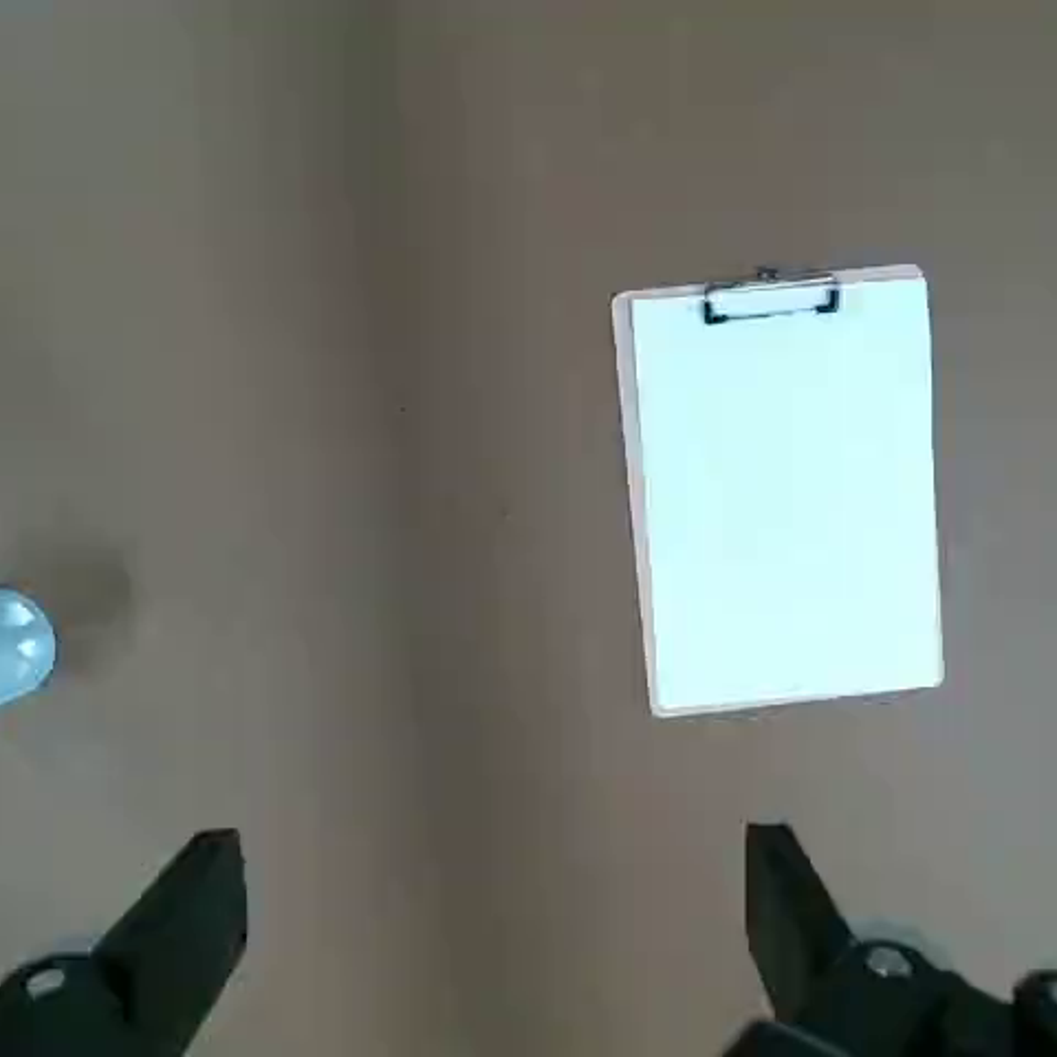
sensor-to-white clipboard distance ... 61 cm
the white clipboard est. width ... 22 cm
the blue cup depth from viewpoint ... 56 cm
